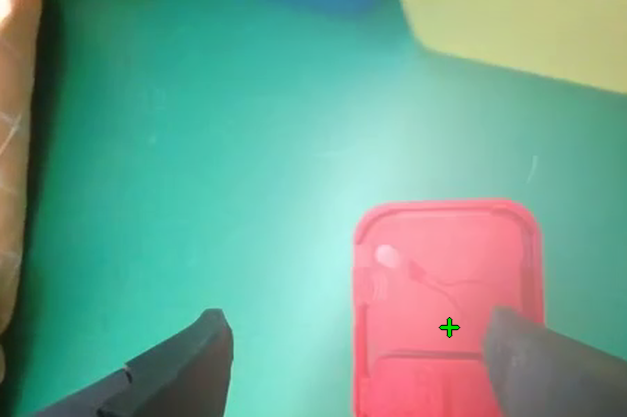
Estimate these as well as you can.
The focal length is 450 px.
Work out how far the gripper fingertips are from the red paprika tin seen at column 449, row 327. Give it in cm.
2.3 cm

